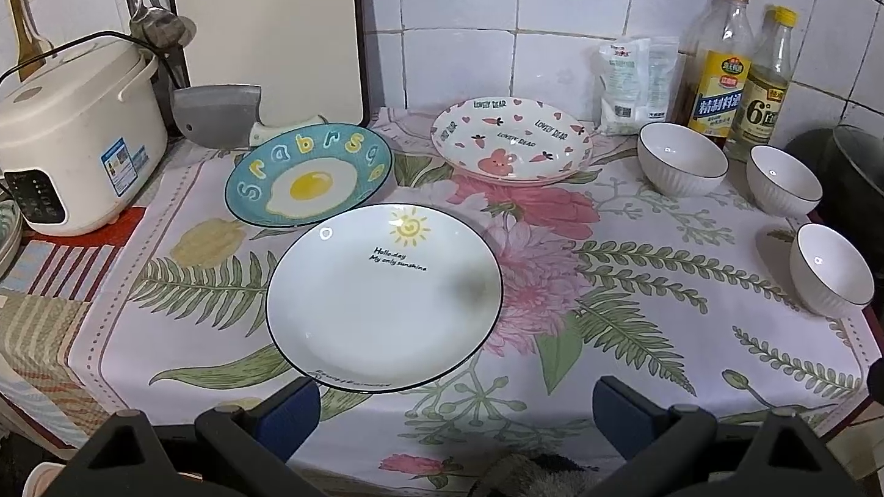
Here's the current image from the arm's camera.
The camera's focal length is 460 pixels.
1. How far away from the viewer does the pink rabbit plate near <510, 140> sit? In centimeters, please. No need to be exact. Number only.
57
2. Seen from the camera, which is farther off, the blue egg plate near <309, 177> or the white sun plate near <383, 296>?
blue egg plate
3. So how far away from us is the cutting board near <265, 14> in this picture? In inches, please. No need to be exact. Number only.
19
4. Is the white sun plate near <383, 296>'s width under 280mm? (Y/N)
Y
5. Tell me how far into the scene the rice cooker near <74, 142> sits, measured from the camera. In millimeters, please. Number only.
382
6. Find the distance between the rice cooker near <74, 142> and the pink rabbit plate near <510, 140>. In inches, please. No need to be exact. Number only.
22
